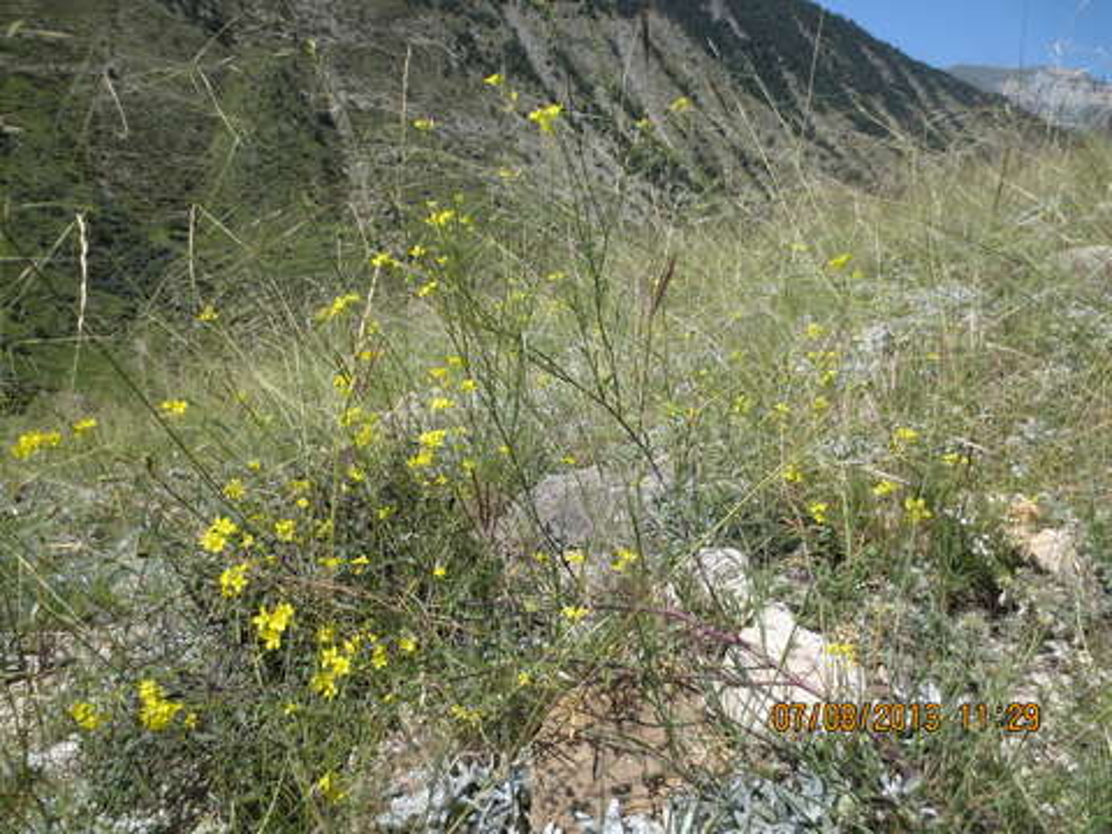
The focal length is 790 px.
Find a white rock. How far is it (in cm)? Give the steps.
Location: (786, 670)
Opposite edges: (719, 689), (860, 666)
Size in pixels = √((860 − 719)² + (689 − 666)²) = 143 px
Actual size ≈ 12.3 cm
Distance = focal length × actual size ÷ size in pixels = 790 × 12.3 ÷ 143 = 68.0 cm
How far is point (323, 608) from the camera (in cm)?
76.1
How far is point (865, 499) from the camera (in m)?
0.87
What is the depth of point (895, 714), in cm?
62.7
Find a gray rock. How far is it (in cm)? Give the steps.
Location: (582, 510)
Opposite edges: (496, 531), (670, 485)
Size in pixels = √((670 − 496)² + (531 − 485)²) = 180 px
Actual size ≈ 21.4 cm
Distance = focal length × actual size ÷ size in pixels = 790 × 21.4 ÷ 180 = 93.9 cm
